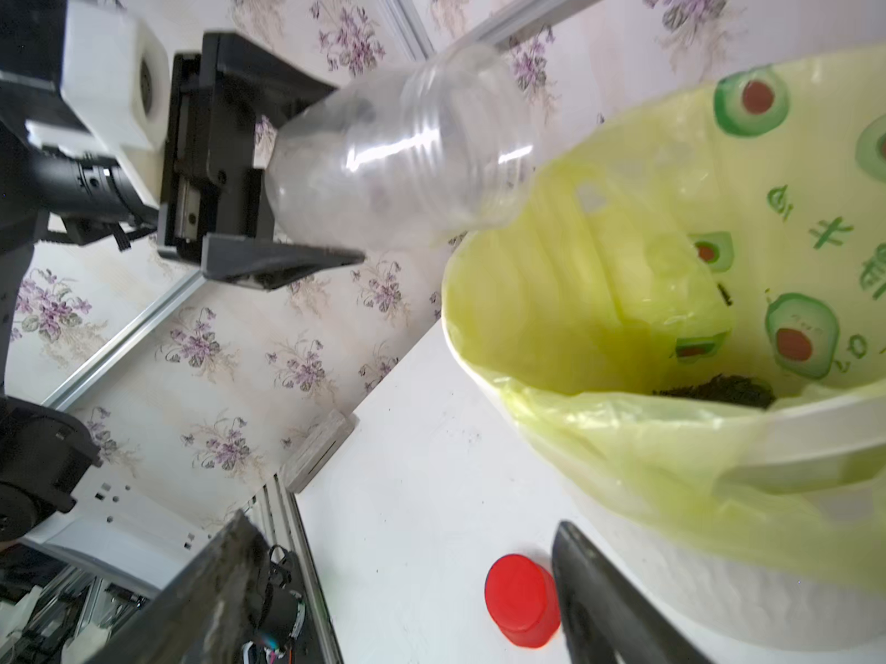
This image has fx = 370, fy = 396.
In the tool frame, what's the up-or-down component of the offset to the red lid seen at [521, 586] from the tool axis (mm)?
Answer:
285 millimeters down in the tool frame.
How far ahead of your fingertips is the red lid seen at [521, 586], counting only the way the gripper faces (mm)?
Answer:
160 millimeters.
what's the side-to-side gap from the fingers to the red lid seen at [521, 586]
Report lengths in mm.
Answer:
Just about 119 millimeters to the right.
